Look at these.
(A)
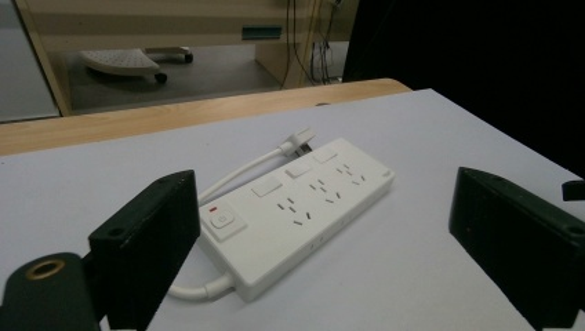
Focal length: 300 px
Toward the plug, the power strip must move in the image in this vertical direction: up.
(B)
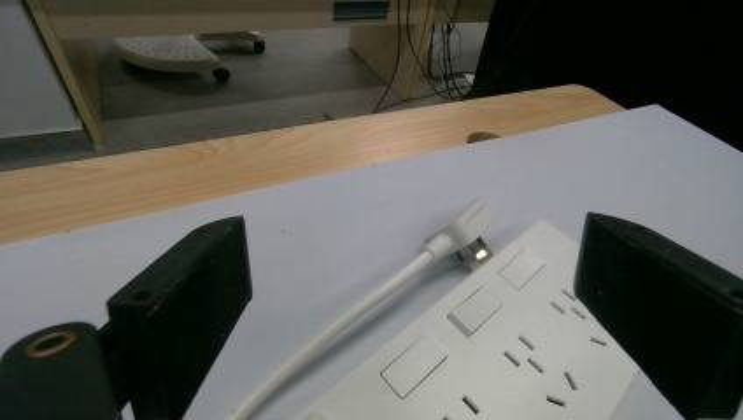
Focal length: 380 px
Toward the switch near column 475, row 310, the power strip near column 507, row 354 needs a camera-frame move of 0.4 inches left, 0.7 inches up and 0.5 inches forward.
